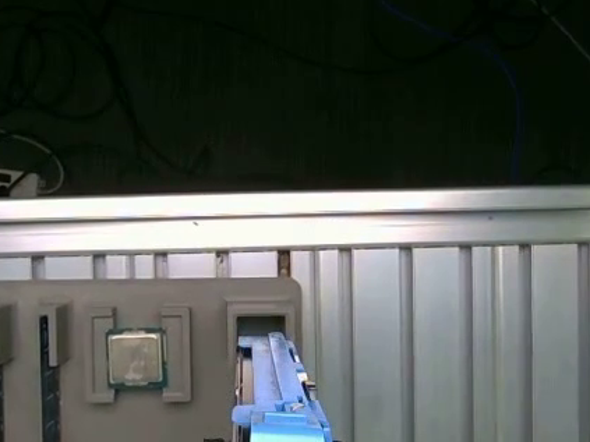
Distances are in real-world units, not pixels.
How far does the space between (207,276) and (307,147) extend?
35.41 inches

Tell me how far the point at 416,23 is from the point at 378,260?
1.029 meters

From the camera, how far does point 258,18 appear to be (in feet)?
4.007

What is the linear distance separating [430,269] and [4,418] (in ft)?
0.953

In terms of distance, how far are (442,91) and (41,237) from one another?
108.6 cm

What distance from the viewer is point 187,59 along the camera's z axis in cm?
120.0

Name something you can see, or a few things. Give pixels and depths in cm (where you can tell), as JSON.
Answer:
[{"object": "disk", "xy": [275, 377]}, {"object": "processor chip", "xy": [138, 359], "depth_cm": 32.9}, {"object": "grey holder", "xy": [194, 307], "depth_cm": 34.3}]

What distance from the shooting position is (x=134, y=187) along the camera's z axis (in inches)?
46.31

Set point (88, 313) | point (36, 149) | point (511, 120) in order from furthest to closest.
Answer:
point (511, 120), point (36, 149), point (88, 313)

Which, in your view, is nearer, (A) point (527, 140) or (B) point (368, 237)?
(B) point (368, 237)

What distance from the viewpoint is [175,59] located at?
1197 millimetres

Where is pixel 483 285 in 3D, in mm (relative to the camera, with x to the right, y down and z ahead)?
(124, 43, 375)

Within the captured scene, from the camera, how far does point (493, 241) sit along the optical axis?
1.234 ft

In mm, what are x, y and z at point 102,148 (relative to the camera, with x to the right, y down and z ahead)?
(-417, -157, 1171)

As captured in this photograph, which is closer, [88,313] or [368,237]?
[88,313]

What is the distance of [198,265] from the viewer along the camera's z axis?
0.354 metres

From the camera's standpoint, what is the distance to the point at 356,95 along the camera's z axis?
124.3 centimetres

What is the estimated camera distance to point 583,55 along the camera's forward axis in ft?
4.284
